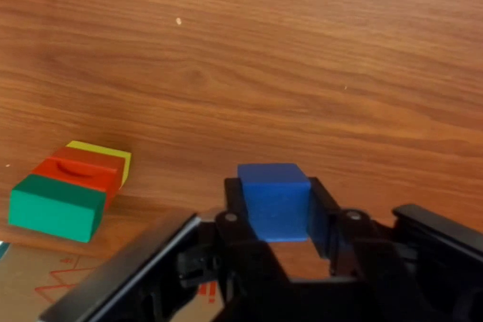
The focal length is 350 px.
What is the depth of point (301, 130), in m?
0.354
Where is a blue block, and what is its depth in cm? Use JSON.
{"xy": [275, 182], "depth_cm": 16.1}
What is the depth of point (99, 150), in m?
0.349
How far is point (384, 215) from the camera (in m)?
0.387
